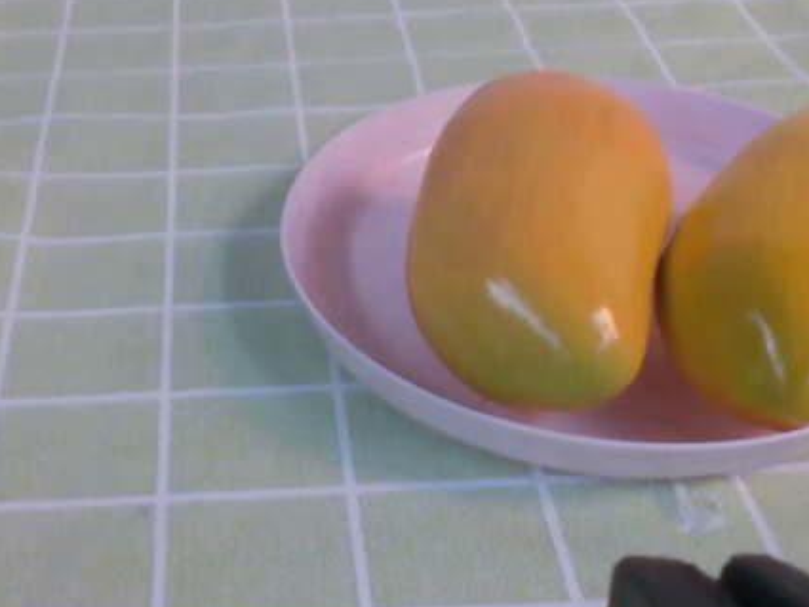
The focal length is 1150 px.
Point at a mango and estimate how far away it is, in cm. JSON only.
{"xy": [541, 212], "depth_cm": 27.9}
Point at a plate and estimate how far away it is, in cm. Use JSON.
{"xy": [347, 212], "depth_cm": 37.5}
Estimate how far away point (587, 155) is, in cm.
29.0
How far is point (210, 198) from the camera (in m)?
0.394
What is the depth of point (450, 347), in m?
0.285
